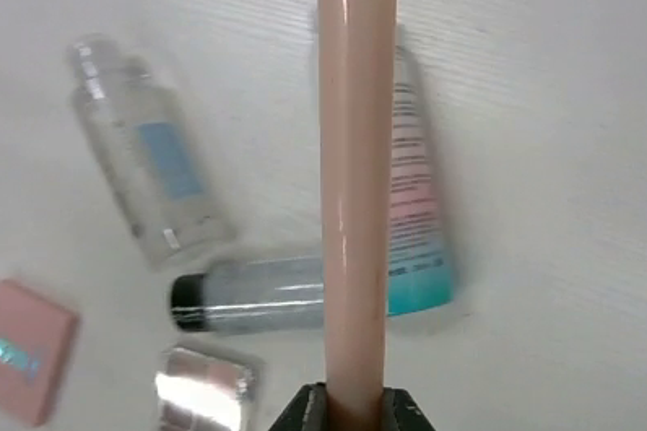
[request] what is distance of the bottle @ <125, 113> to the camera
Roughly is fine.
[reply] 0.30 m.
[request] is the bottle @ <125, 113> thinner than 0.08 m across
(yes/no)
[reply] Yes.
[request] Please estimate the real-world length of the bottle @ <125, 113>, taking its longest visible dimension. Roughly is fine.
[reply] 0.12 m.
